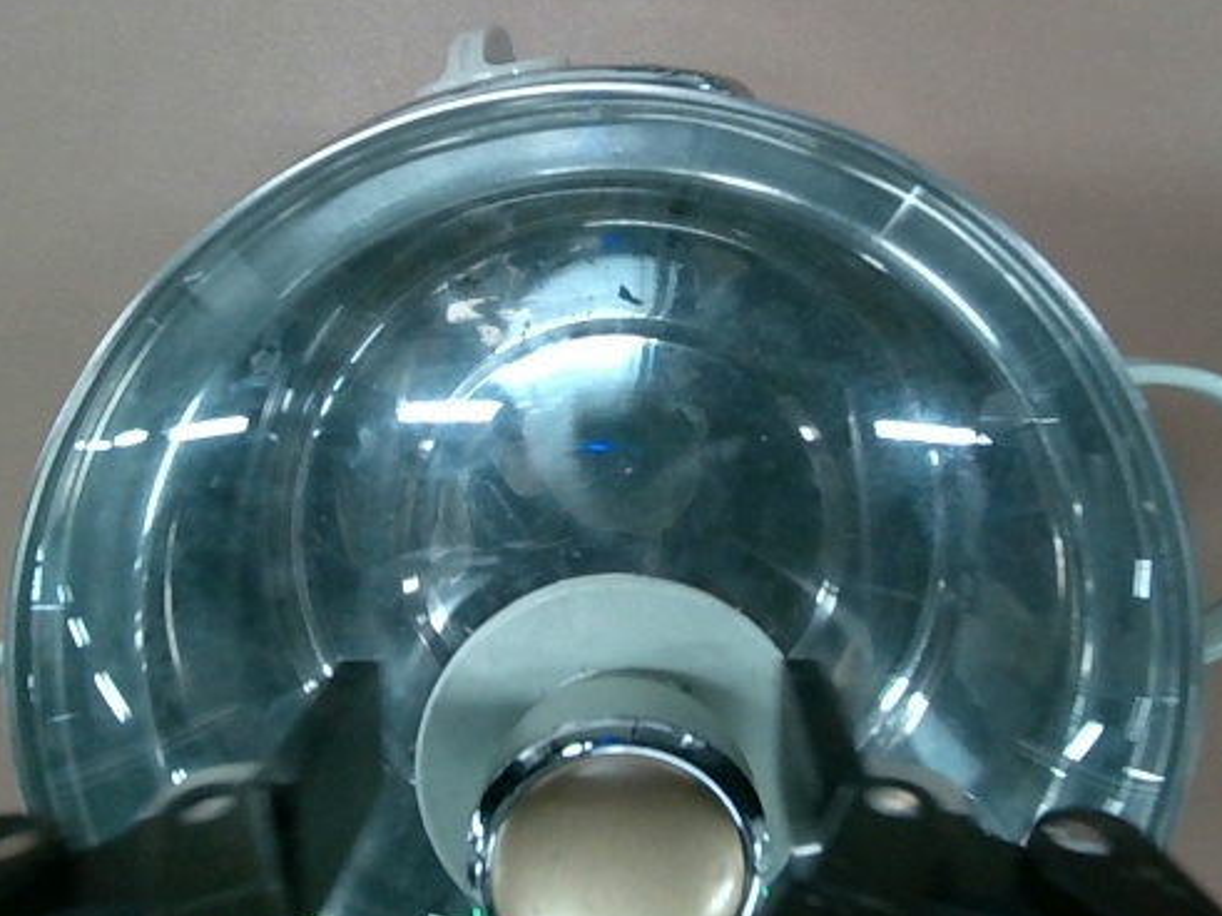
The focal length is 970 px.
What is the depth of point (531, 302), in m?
0.193
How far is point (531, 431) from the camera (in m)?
0.197
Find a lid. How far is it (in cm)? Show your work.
Pixel: (563, 327)
Edges: (22, 553), (1143, 417)
Apparent size = sqrt((1143 - 22)^2 + (553 - 417)^2) = 1129 px
Physical size: about 22.0 cm
Depth = focal length * physical size / apparent size = 970 * 22.0 / 1129 = 18.9 cm
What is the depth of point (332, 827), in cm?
13.3
